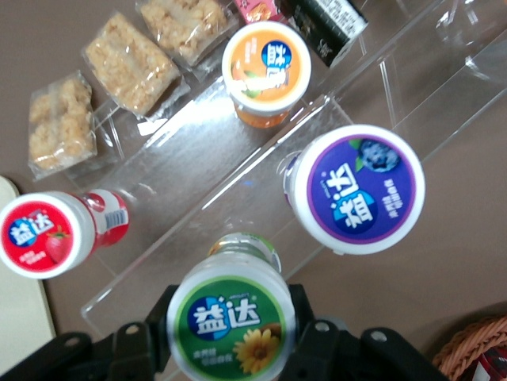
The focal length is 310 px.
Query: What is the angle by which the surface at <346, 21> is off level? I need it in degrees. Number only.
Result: 8
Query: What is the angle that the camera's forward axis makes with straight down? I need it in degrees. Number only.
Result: 3
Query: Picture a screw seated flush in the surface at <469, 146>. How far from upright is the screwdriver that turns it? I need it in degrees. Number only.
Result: 0
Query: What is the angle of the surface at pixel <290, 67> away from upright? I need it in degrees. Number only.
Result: 86
